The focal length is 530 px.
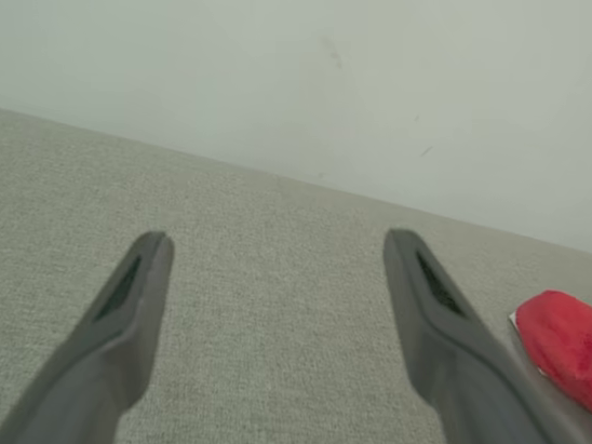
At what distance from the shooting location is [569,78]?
25.63 inches

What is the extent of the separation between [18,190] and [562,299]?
0.324 m

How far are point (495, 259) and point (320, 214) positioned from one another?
0.476 feet

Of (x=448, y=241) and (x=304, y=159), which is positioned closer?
(x=448, y=241)

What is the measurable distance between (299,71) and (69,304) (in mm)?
432

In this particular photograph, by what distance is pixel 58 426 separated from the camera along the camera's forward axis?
66 millimetres

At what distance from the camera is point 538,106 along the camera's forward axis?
0.667 meters

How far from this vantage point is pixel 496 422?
0.068m

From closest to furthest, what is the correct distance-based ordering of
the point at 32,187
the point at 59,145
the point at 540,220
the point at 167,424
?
the point at 167,424 < the point at 32,187 < the point at 59,145 < the point at 540,220

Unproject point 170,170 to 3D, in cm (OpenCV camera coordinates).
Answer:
(-9.3, -3.8, 38.6)

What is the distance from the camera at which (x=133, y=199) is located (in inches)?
13.00

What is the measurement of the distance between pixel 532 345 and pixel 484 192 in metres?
0.441

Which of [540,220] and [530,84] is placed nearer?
[530,84]

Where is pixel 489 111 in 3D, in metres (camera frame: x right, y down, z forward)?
(0.237, -0.135, 0.662)

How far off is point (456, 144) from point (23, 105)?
52.3 centimetres

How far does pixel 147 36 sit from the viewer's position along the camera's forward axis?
55.8 centimetres

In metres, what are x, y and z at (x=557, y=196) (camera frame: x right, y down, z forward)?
(0.352, -0.036, 0.744)

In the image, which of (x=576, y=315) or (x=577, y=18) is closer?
(x=576, y=315)

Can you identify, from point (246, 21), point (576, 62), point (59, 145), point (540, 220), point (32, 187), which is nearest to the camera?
point (32, 187)

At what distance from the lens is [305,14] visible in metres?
0.568

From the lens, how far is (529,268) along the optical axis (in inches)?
17.41

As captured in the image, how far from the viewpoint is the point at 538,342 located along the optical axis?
1.017 feet
